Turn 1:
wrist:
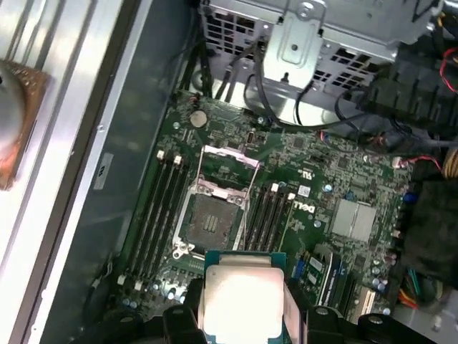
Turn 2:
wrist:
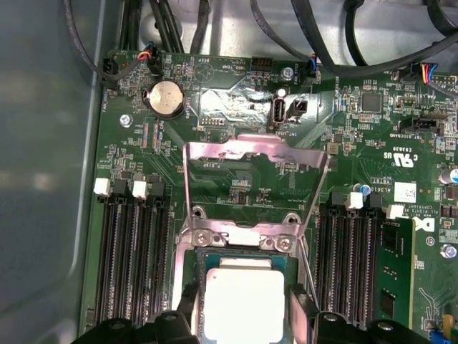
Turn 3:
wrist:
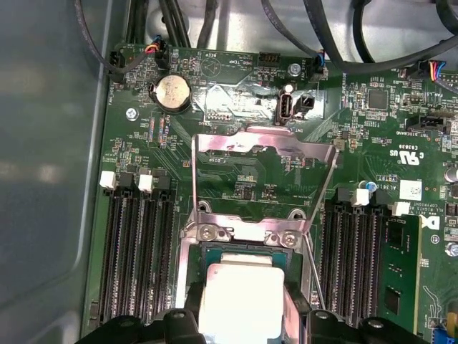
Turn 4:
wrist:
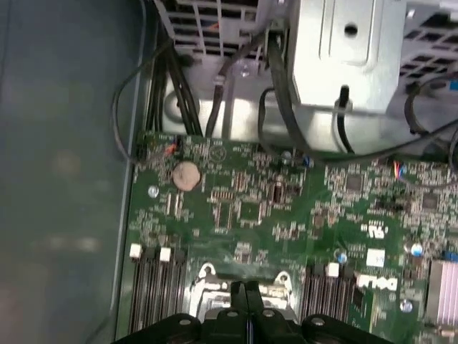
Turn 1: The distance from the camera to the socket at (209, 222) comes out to thirty-three centimetres.
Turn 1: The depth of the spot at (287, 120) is thirty-six centimetres.
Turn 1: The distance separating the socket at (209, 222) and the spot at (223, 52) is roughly twenty-one centimetres.
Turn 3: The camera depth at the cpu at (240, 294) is fifteen centimetres.
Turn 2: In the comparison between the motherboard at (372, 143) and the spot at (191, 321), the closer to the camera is the spot at (191, 321).
